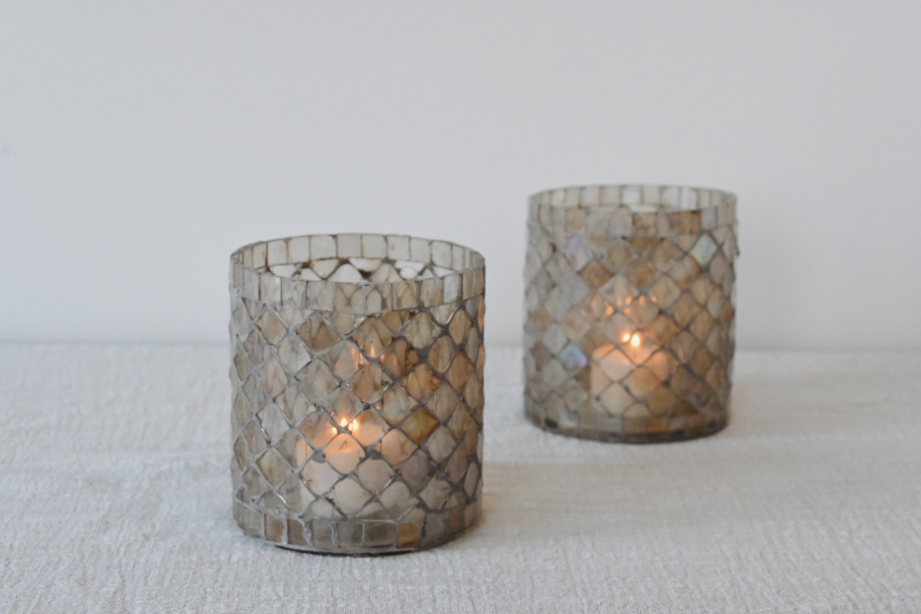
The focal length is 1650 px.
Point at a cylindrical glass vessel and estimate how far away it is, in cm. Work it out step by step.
Location: (357, 391)
Edges: (355, 234), (357, 551)
Size in pixels = sqrt((357 - 355)^2 + (551 - 234)^2) = 317 px
Physical size ≈ 12.3 cm
Depth = focal length * physical size / size in pixels = 1650 * 12.3 / 317 = 64.0 cm
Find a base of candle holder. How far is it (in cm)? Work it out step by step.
Location: (356, 531)
Edges: (244, 531), (474, 524)
Size in pixels = sqrt((474 - 244)^2 + (531 - 524)^2) = 230 px
Physical size ≈ 9.0 cm
Depth = focal length * physical size / size in pixels = 1650 * 9.0 / 230 = 64.6 cm
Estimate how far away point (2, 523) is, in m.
0.67
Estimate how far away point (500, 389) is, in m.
0.87
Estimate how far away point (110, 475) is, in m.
0.72
